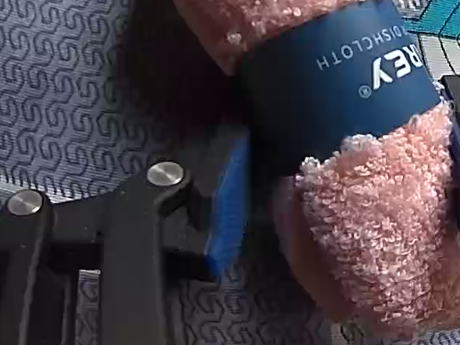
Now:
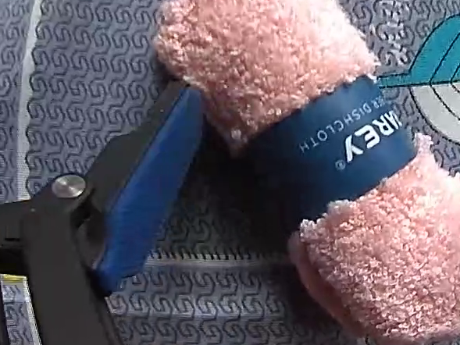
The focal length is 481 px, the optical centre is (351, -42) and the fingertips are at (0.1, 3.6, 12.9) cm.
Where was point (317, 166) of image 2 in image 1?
[334, 90]
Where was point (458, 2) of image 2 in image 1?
out of view
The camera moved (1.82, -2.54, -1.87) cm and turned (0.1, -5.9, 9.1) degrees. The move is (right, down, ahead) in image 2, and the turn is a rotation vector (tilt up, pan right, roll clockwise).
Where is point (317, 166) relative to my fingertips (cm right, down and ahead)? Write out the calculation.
In image 1: (334, 90)
Lens distortion: large, but it mostly cancels out here
Corrected for the turn = (334, 90) rotated by (-0.1, 5.9, -9.1) degrees = (405, 89)
Parallax in x = 405 - 317 = 88 px
Pixels from centre = 405 - 351 = 54 px
Depth = (focal length · move right - pixels from centre · move ahead) / parallax = (481 · 1.82 - 54 · (-1.87)) / 88 = (875.42 - (-100.98)) / 88 = 976.4 / 88 = 11.1 cm
Right of the camera ≈ -0.8 cm
Down from the camera ≈ 5.1 cm
From the fingertips = (right, down, depth) - fingertips = (-0.8, 5.1, 11.1) - (0.1, 3.6, 12.9) = (-0.9, 1.5, -1.8) cm
Between the fingers? yes
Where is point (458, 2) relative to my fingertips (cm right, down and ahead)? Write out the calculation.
In image 1: out of view, so can't triangulate
Depth by eye ≈ 18.4 cm
Right of the camera = (x - centre x) · depth / focal length = (458 - 351) · 18.4 / 481 = 4.1 cm
Down from the camera = (y - centre y) · depth / focal length = (2 - (-42)) · 18.4 / 481 = 1.7 cm
From the fingertips = (right, down, depth) - fingertips = (4.1, 1.7, 18.4) - (0.1, 3.6, 12.9) = (4.0, -1.9, 5.5) cm
Between the fingers? no
